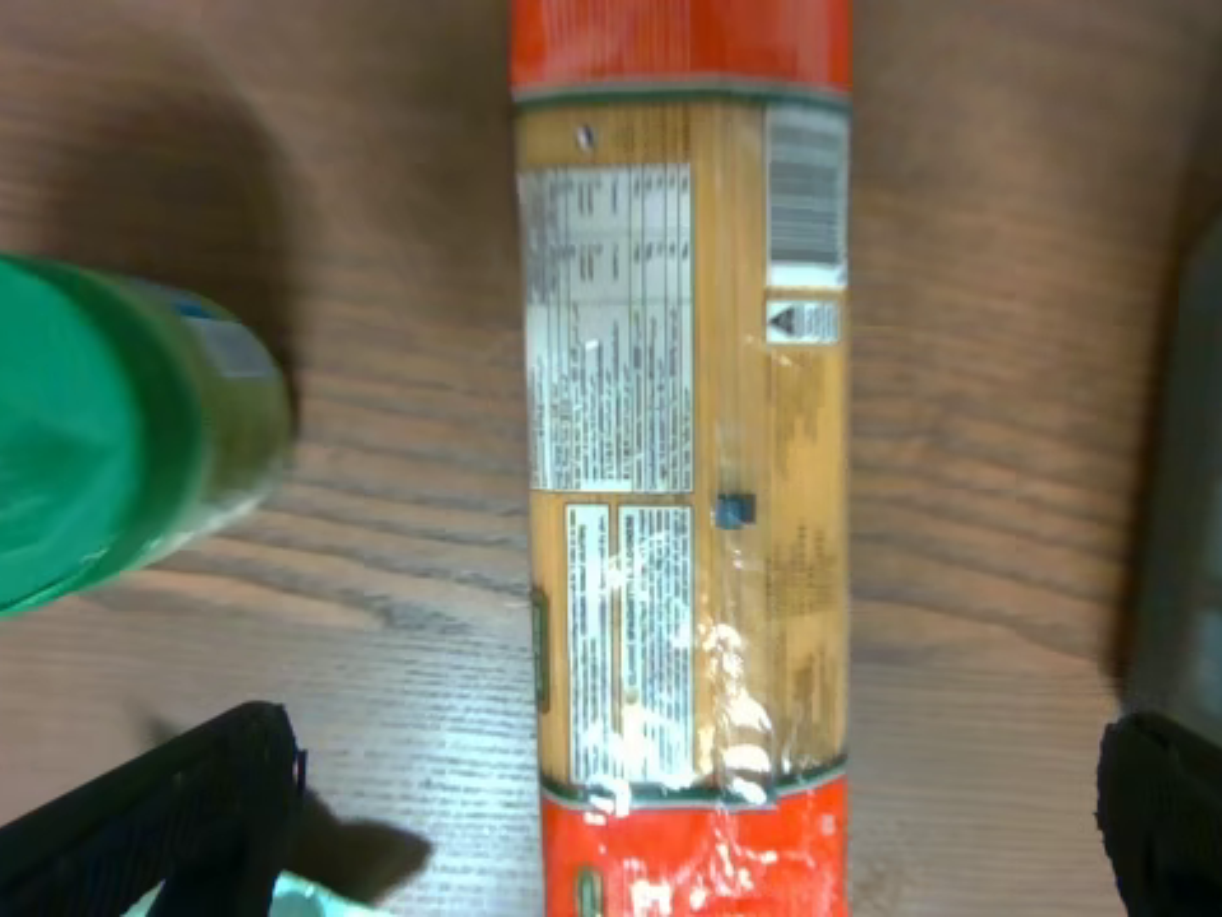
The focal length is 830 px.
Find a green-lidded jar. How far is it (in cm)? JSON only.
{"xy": [82, 396], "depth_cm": 14.5}
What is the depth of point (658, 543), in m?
0.22
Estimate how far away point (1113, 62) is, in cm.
25.3
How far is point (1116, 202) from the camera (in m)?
0.26
